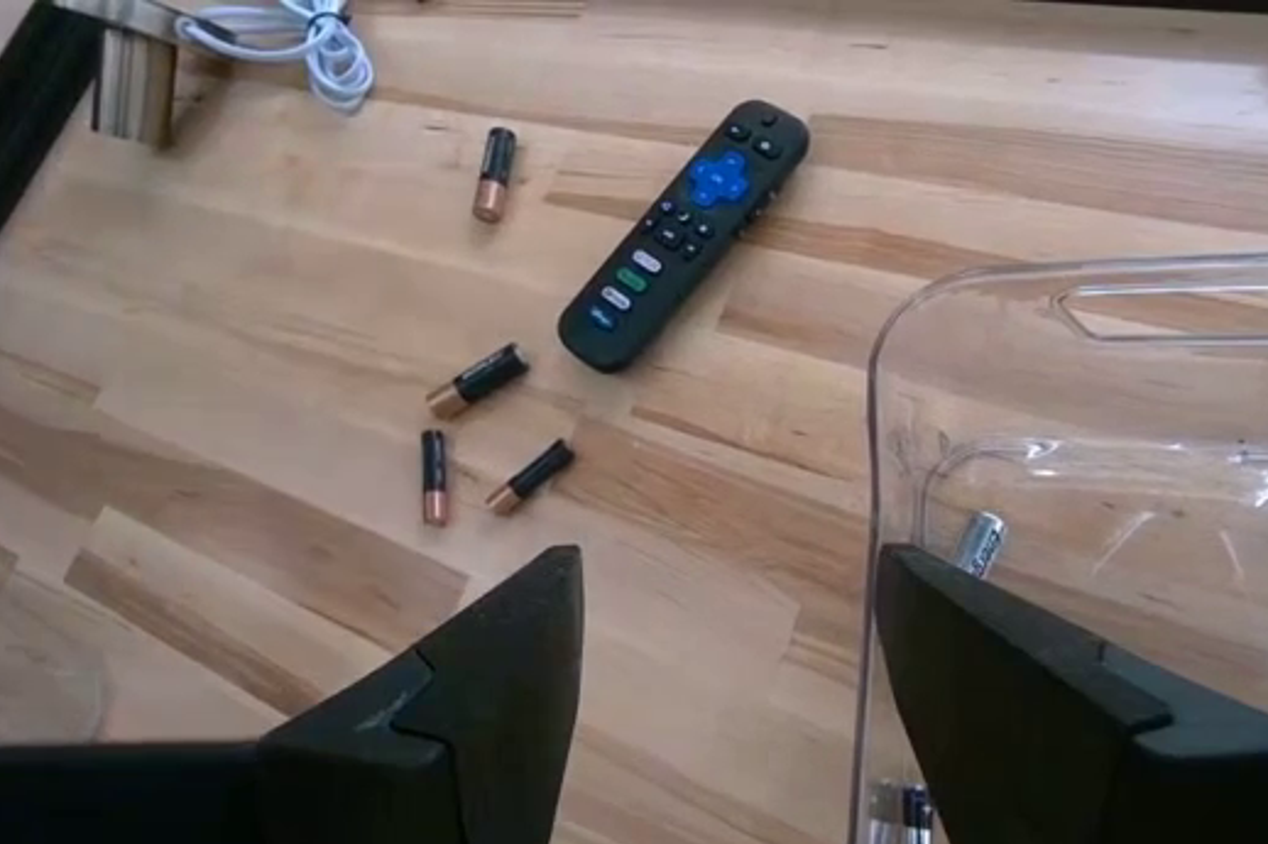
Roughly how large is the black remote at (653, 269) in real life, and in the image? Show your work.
Physical span ≈ 13.9 cm
Endpoints: (581, 356), (786, 113)
Apparent span = √((786 - 581)² + (356 - 113)²) = 318 px
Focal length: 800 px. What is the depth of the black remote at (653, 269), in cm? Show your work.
Depth = focal length · physical span / apparent span = 800 · 13.9 / 318 = 35.0 cm
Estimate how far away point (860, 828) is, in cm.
27.0
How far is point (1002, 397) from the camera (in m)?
0.301
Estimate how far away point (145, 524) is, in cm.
41.1
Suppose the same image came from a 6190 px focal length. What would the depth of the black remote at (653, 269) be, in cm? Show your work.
Depth = focal length · physical span / apparent span = 6190 · 13.9 / 318 = 270.6 cm
